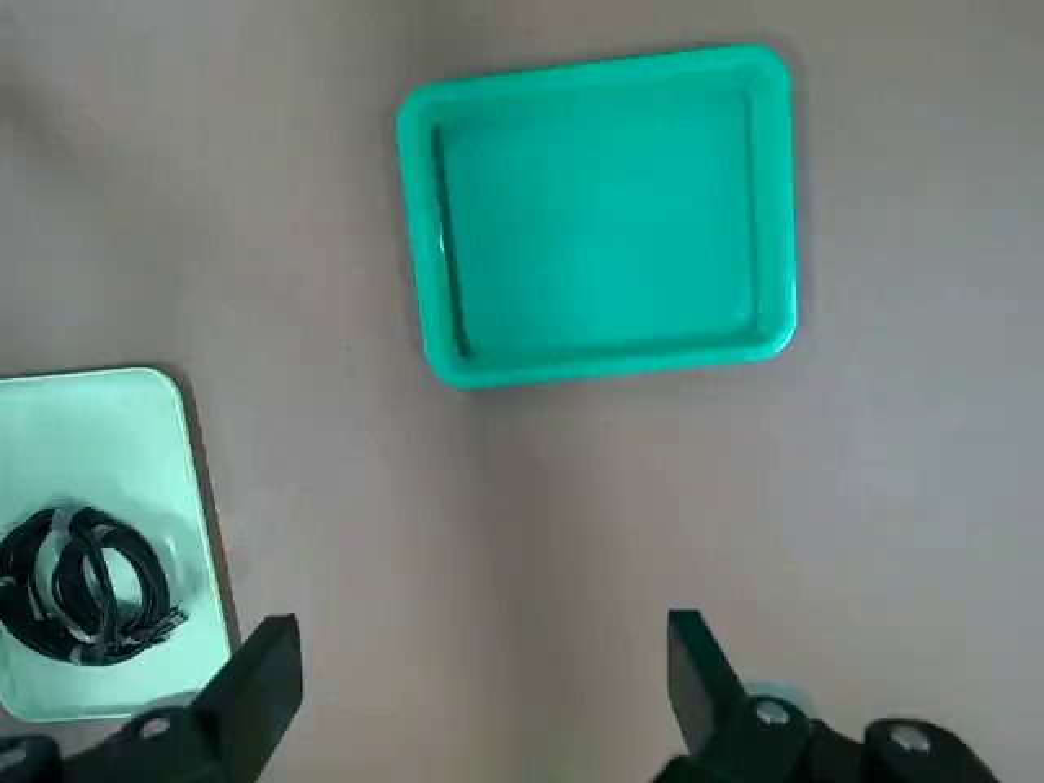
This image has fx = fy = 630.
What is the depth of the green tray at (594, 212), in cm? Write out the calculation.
Actual span ≈ 33.7 cm
Opposite edges: (409, 237), (795, 198)
Apparent span = √((795 - 409)² + (237 - 198)²) = 388 px
Depth = focal length · actual span / apparent span = 630 · 33.7 / 388 = 54.7 cm
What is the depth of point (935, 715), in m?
0.644
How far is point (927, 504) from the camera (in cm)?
60.3
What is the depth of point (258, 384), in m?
0.619
